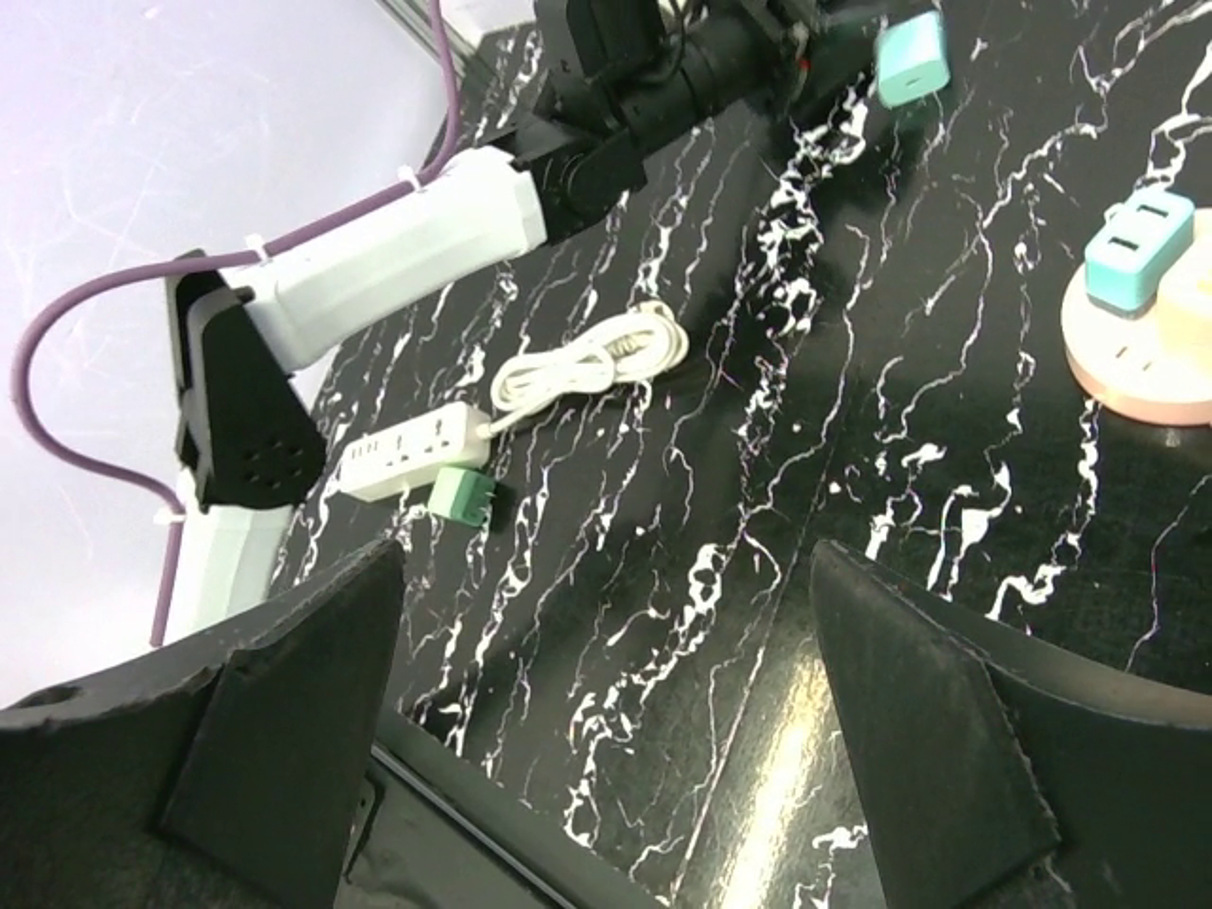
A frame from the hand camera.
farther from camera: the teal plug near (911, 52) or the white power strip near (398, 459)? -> The white power strip
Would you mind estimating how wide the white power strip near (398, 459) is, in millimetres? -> 58 mm
